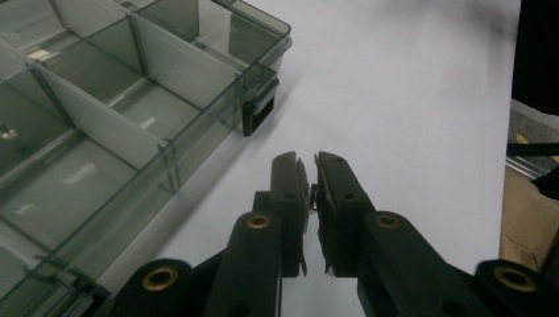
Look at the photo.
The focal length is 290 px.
The range from the camera to the box at 132,99 is 15.8 centimeters.
Between the point at 120,123 and the point at 379,189, the nearer to the camera turns out to be the point at 120,123.
The depth of the point at 37,69 is 10.9 centimeters.
The real-world distance between the point at 342,50 and the box at 132,99 is approximately 15.5 centimeters.
For the point at 95,270 versus the point at 100,58, the deeper object is the point at 100,58.
Of the point at 492,33 and the point at 342,50, the one farther from the camera is the point at 492,33.
